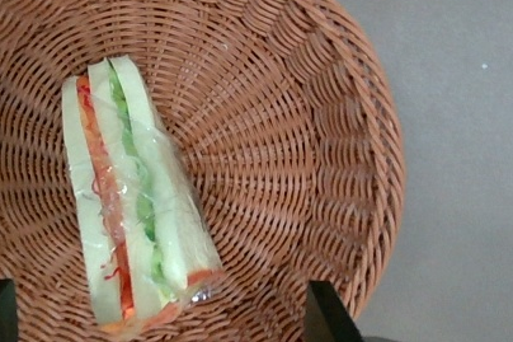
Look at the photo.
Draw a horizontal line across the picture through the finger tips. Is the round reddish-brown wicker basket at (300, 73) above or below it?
above

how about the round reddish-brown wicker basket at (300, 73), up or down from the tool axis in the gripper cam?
up

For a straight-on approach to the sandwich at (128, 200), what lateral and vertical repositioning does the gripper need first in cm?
left: 2.3, up: 0.5

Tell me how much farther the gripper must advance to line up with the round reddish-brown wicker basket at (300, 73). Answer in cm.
14.3

